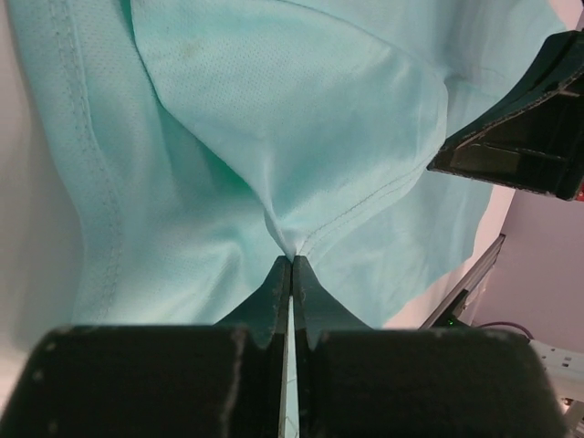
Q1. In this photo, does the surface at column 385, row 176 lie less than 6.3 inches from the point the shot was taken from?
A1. No.

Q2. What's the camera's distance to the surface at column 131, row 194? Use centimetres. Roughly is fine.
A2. 13 centimetres.

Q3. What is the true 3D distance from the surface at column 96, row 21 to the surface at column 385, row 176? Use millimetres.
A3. 156 millimetres.

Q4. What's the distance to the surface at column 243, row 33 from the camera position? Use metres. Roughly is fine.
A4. 0.14 metres.

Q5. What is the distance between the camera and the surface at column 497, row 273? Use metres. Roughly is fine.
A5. 0.86 metres.

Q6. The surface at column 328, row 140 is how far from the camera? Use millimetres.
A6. 192 millimetres.

